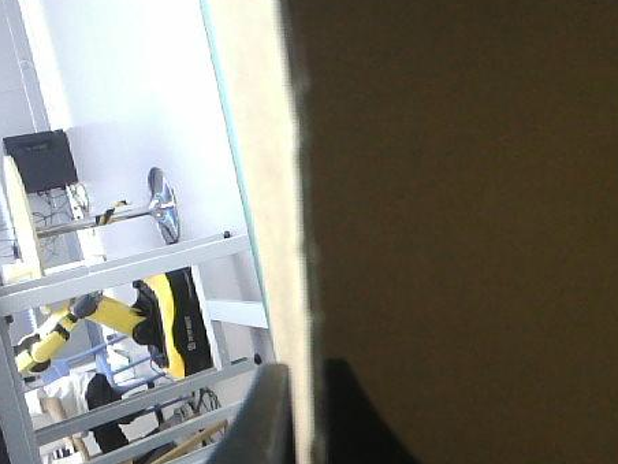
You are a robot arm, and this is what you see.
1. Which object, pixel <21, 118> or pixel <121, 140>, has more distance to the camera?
pixel <21, 118>
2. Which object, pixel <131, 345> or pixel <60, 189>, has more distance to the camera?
pixel <60, 189>
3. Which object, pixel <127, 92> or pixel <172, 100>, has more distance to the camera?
pixel <127, 92>
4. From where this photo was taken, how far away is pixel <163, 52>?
2.94 m
